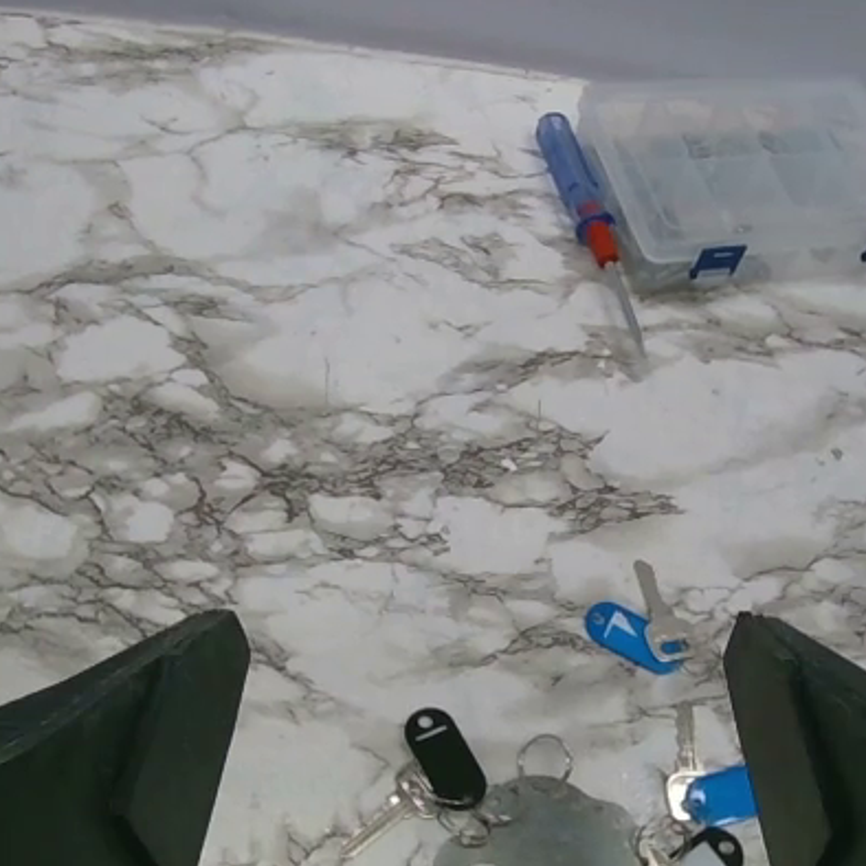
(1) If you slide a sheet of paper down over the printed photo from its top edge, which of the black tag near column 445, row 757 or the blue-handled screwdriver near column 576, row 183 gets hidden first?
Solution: the blue-handled screwdriver
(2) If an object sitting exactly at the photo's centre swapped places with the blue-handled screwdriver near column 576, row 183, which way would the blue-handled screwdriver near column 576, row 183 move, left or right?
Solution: left
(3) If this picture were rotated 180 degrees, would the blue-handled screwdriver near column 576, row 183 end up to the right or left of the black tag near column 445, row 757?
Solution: left
